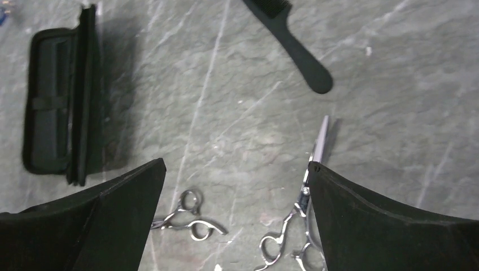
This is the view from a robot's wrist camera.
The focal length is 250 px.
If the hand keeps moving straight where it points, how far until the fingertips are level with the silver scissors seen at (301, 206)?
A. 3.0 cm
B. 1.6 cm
B.

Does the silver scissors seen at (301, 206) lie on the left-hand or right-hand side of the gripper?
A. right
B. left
A.

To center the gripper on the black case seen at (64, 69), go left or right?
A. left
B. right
A.

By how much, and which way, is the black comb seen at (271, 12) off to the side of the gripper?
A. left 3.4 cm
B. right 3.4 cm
B.

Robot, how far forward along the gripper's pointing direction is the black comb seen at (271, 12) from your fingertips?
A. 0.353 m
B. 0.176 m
B.

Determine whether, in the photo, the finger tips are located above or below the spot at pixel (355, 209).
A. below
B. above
B.

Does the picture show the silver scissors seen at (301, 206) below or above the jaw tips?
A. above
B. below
B.

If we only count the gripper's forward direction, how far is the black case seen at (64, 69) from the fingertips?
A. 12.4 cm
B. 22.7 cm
B.

